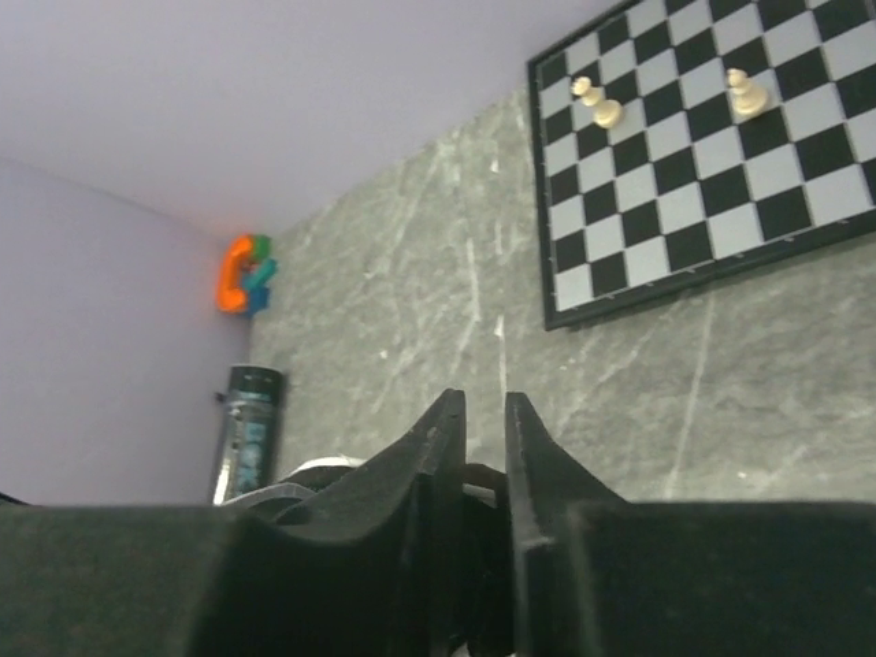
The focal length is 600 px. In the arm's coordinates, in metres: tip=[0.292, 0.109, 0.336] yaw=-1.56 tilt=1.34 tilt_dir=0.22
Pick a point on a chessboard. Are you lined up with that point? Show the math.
Chessboard: at (689, 195)
Where the gripper would land, going straight down: (830, 502)
Offset right in the picture ≈ -0.052 m
Offset up in the picture ≈ 0.241 m
Picture right, in the arm's axes = (cos(yaw), sin(yaw)) = (cos(-1.56), sin(-1.56)) = (0.011, -1.000)
Picture up, in the arm's axes = (-sin(yaw), cos(yaw)) = (1.000, 0.011)
Move = offset right · picture right + offset up · picture up = -0.052 · (0.011, -1.000) + 0.241 · (1.000, 0.011) = (0.240, 0.055) m
New position = tip + move = (0.292, 0.109) + (0.240, 0.055) = (0.532, 0.164) m
Distance to move = √(0.240² + 0.055²) = 0.246 m
Lined up (within 0.02 m)? 0.246 ≥ 0.02, so no
